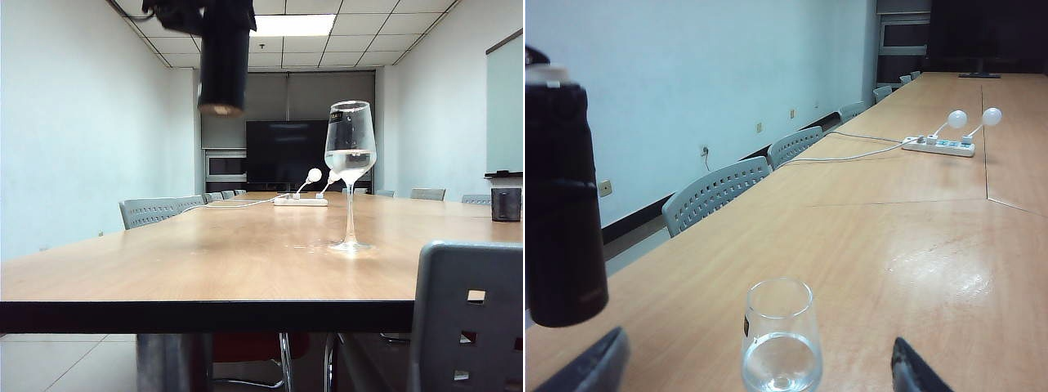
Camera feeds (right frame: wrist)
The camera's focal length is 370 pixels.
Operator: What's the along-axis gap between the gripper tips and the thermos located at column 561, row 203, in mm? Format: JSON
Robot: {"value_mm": 178}
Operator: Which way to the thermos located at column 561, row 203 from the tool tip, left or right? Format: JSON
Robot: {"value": "left"}
